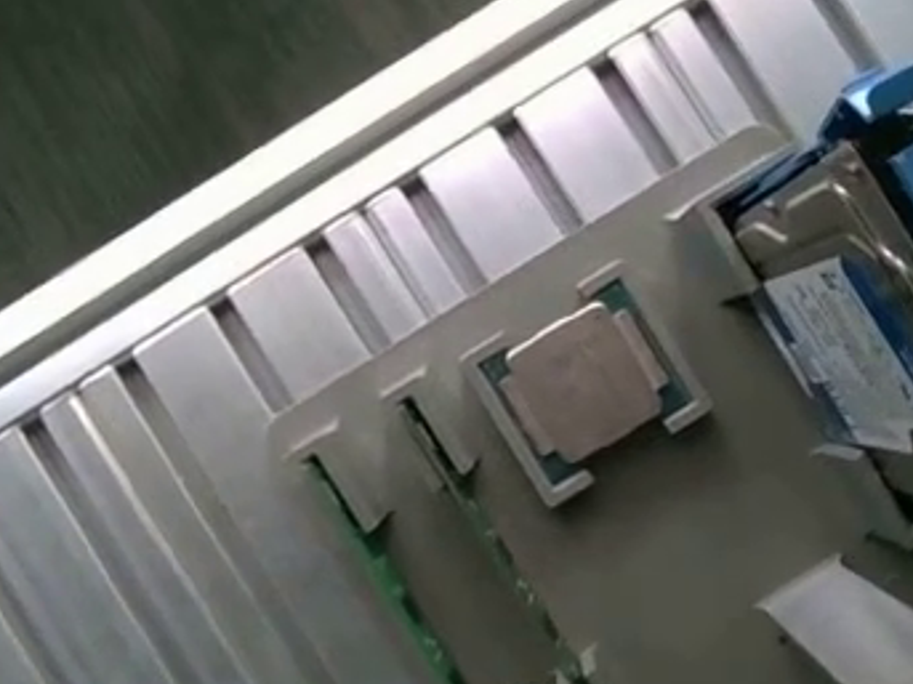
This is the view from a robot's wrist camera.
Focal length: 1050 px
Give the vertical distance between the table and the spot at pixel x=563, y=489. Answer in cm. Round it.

2 centimetres

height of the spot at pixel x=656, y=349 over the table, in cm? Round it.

2 centimetres

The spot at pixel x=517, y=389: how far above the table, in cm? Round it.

2 centimetres

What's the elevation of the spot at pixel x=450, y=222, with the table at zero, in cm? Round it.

0 centimetres

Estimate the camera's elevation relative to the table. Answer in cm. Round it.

37 centimetres

